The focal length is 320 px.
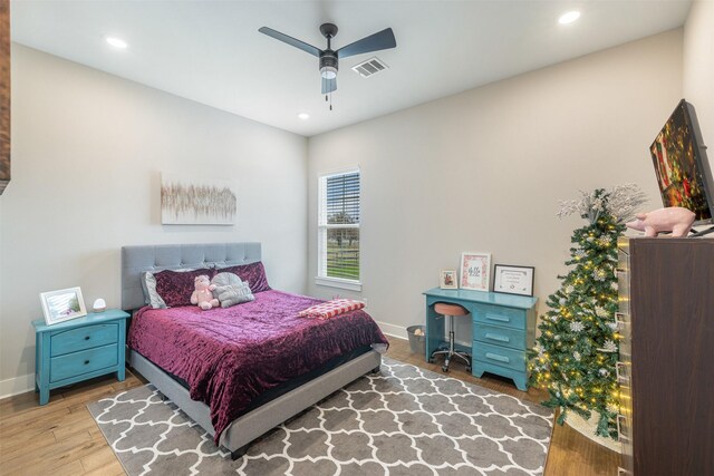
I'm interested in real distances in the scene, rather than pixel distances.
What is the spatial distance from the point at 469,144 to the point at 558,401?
2.50 m

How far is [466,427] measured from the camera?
2.23m

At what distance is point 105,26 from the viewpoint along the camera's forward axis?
94.0 inches

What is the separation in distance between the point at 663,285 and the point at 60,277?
13.2 feet

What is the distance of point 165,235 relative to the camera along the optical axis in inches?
138

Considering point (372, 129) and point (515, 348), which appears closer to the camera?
point (515, 348)

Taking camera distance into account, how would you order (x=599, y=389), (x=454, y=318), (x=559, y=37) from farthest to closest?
(x=454, y=318) > (x=559, y=37) > (x=599, y=389)

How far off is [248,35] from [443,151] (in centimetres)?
226

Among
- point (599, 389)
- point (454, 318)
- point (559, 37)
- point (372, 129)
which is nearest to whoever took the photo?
point (599, 389)

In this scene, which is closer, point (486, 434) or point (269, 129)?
point (486, 434)

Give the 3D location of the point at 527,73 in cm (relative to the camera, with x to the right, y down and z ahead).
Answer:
(165, -160, 308)

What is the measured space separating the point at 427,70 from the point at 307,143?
98.8 inches

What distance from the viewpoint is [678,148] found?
145 cm

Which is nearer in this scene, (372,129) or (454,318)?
(454,318)

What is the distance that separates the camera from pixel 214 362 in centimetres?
203

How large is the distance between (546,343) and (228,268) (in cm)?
326

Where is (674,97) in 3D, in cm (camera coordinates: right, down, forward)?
(244, -108, 244)

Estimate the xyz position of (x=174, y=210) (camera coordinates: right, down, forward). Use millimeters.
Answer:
(-2030, -310, 3543)

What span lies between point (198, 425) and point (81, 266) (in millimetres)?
1901

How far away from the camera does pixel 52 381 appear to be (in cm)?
250

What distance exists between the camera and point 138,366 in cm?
288

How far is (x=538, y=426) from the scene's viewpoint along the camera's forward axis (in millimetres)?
2242

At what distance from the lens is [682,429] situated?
94 centimetres
